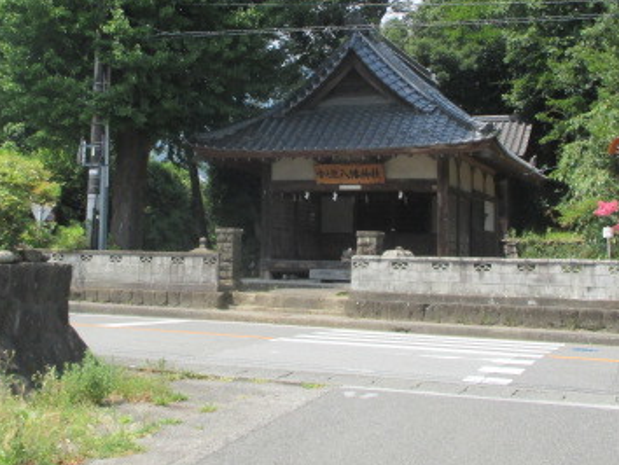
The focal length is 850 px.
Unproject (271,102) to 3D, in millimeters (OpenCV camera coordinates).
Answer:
(-1171, -4048, 26178)

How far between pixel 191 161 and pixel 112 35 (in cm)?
881

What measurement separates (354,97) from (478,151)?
14.2ft

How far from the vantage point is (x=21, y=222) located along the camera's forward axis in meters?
7.61

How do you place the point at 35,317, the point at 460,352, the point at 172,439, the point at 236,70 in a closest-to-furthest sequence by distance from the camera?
the point at 172,439 → the point at 35,317 → the point at 460,352 → the point at 236,70

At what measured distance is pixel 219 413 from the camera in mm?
7355

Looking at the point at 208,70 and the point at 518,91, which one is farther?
the point at 518,91

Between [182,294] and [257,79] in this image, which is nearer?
[182,294]

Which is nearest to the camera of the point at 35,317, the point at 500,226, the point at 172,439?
the point at 172,439

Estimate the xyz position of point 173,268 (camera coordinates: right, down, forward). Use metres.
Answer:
(-2.89, 0.75, 18.21)

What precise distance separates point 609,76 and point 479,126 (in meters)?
2.96

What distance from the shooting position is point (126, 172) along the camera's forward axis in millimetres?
22598

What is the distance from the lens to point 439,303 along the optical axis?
16132 millimetres

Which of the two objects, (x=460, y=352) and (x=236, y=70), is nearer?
(x=460, y=352)

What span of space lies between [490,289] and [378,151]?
4.71 m

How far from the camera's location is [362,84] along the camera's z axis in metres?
22.3

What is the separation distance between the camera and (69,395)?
698 cm

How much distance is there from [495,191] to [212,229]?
10.3 meters

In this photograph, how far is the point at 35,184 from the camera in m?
7.64

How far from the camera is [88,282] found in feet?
62.0

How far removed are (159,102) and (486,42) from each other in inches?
602

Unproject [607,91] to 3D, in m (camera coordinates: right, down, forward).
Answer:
(6.40, -3.02, 18.14)

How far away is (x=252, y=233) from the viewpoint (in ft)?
98.2
